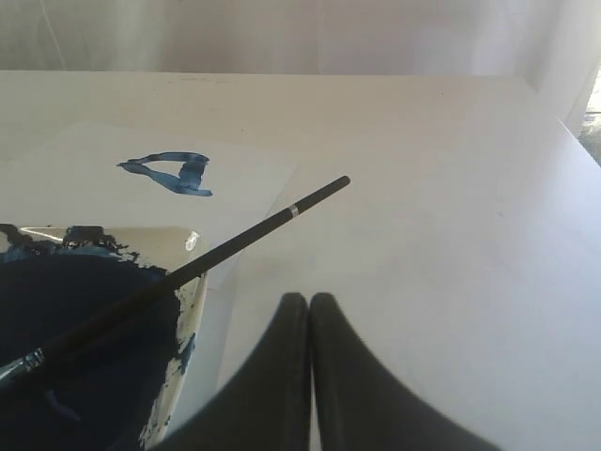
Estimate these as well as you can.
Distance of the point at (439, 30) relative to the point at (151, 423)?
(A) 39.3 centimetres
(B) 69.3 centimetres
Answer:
B
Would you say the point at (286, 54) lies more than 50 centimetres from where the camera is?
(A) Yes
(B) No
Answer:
A
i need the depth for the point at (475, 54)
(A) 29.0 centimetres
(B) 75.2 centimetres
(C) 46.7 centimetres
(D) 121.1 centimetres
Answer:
B
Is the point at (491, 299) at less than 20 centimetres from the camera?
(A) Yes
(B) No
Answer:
B
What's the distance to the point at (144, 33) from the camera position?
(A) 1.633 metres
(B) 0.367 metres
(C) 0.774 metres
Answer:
C
